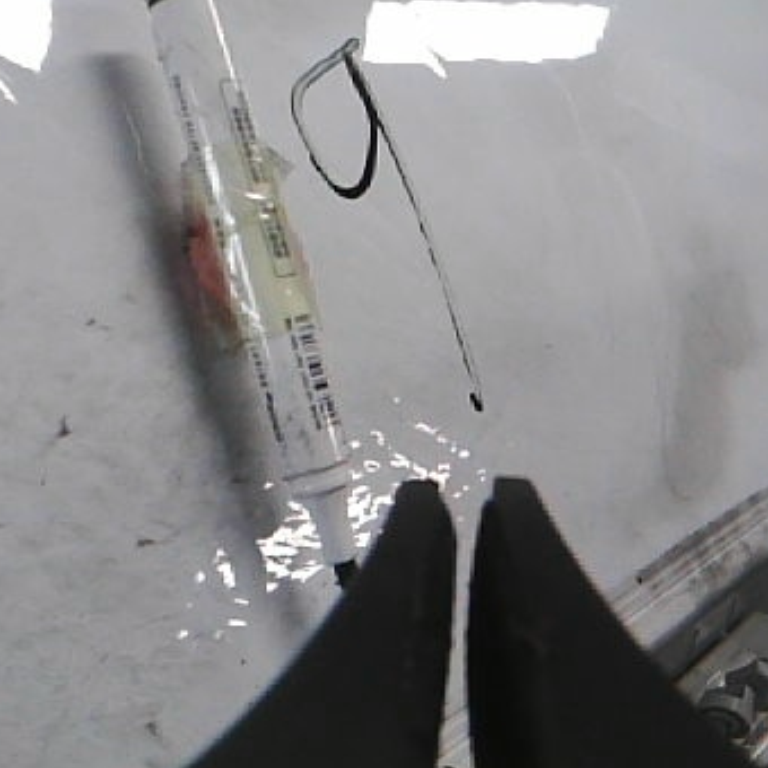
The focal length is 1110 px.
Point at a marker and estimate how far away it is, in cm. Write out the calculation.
Position in the image: (247, 254)
Edge pixels: (201, 292), (304, 258)
Apparent span = sqrt((304 - 201)^2 + (292 - 258)^2) = 108 px
True span ≈ 2.3 cm
Depth = focal length * true span / apparent span = 1110 * 2.3 / 108 = 23.6 cm
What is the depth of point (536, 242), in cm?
33.7
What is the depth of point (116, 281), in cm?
22.6
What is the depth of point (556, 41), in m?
0.390
